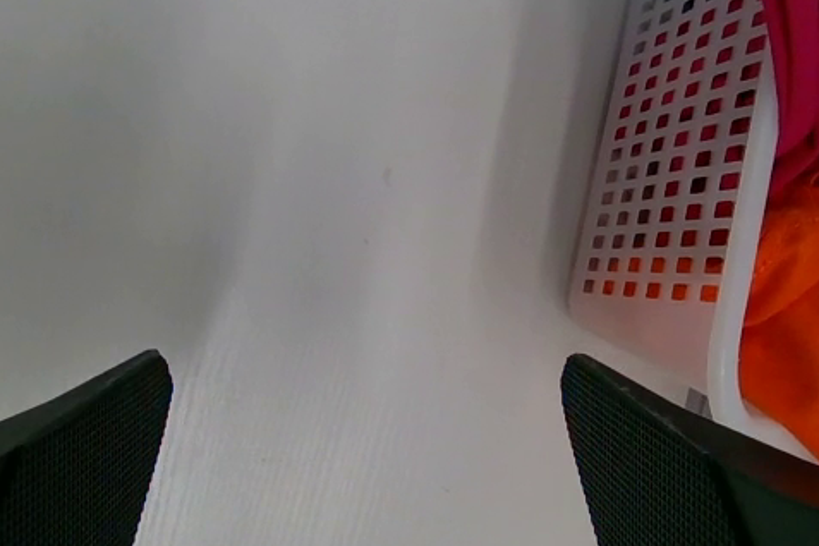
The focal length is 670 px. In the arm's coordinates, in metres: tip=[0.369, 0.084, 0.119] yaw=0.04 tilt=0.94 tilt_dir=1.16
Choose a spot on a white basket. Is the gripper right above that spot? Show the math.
White basket: at (672, 167)
Where the gripper would land: (216, 321)
Gap right in the image ≈ 0.170 m
Gap up in the image ≈ 0.060 m
Image right, in the arm's axes = (cos(yaw), sin(yaw)) = (cos(0.04), sin(0.04)) = (0.999, 0.040)
Image up, in the arm's axes = (-sin(yaw), cos(yaw)) = (-0.040, 0.999)
Move = gap right · image right + gap up · image up = 0.170 · (0.999, 0.040) + 0.060 · (-0.040, 0.999) = (0.167, 0.067) m
New position = tip + move = (0.369, 0.084) + (0.167, 0.067) = (0.536, 0.151) m
Distance to move = √(0.167² + 0.067²) = 0.180 m
Lined up (within 0.02 m)? 0.180 ≥ 0.02, so no
